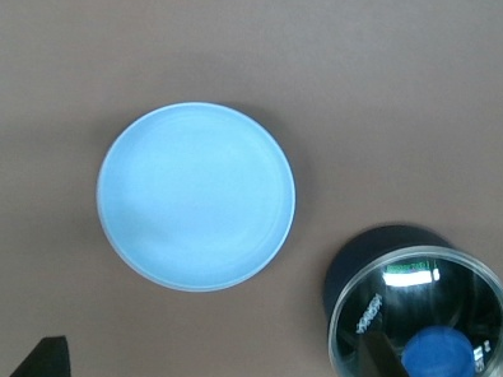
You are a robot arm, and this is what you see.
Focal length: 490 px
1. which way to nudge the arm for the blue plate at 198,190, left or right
Left.
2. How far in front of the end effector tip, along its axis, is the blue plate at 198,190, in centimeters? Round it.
35 centimeters.
